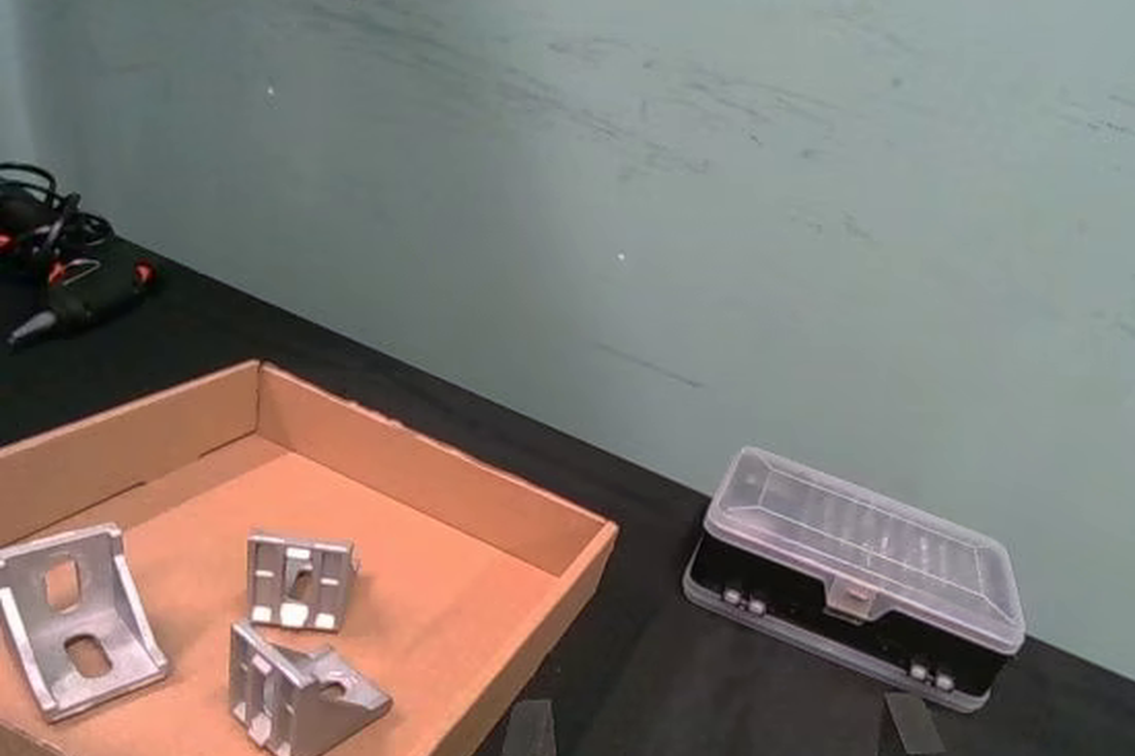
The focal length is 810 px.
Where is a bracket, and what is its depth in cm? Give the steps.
Pixel: (108, 614)
Edge pixels: (48, 538), (106, 698)
Size in pixels = √((106 − 48)² + (698 − 538)²) = 170 px
Physical size ≈ 5.5 cm
Depth = focal length × physical size / size in pixels = 810 × 5.5 / 170 = 26.2 cm
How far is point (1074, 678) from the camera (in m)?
0.440
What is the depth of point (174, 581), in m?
0.313
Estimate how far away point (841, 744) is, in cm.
34.6
